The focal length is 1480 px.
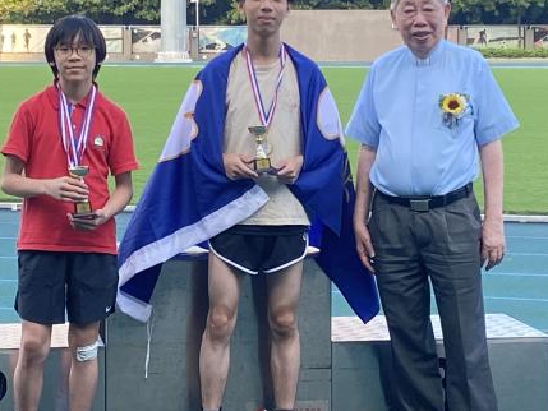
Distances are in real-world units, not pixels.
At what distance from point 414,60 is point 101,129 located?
1.17 meters

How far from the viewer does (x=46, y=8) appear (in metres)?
76.9

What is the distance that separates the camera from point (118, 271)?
515 cm

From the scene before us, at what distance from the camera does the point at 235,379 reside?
5.41 meters

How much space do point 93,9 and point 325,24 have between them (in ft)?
40.0

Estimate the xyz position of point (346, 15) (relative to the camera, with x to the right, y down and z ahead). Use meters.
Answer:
(3.68, -9.58, 74.42)

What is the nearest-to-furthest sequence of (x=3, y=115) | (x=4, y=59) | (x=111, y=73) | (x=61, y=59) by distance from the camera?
1. (x=61, y=59)
2. (x=3, y=115)
3. (x=111, y=73)
4. (x=4, y=59)

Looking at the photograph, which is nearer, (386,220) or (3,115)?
(386,220)

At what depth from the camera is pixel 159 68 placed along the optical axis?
5569 centimetres

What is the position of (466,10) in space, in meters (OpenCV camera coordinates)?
(9.95, -10.05, 76.15)

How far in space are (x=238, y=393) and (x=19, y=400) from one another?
0.81 metres

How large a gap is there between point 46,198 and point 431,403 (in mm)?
1575

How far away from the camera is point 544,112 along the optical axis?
28452mm

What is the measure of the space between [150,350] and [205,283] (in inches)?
12.3

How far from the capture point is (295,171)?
198 inches

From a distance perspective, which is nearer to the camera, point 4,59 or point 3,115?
point 3,115

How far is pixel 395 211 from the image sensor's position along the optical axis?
5.27 metres

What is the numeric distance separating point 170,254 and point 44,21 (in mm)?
74432

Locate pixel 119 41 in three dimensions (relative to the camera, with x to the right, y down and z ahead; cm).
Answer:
(-763, -811, 7263)

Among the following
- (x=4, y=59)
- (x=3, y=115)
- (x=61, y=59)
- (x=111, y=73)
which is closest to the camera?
(x=61, y=59)

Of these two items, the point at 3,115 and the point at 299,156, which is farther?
the point at 3,115

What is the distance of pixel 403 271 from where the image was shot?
5.32m

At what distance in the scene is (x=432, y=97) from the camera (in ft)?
17.1
